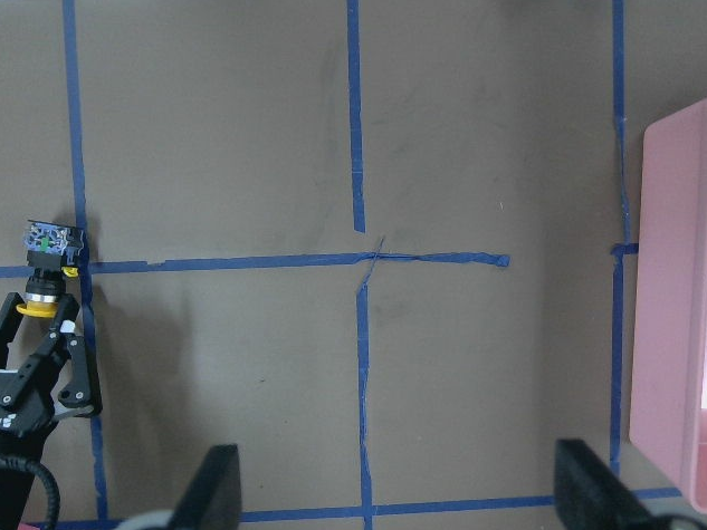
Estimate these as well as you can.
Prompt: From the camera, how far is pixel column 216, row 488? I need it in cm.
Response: It's about 12.3 cm away.

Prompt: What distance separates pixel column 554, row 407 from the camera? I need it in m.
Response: Estimated at 0.478 m.

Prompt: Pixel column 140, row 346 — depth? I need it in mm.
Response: That's 461 mm.

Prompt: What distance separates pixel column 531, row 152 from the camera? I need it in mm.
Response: The camera is 460 mm from pixel column 531, row 152.

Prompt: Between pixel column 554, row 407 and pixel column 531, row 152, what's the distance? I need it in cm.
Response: About 23.5 cm.

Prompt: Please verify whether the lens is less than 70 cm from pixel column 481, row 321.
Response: Yes.

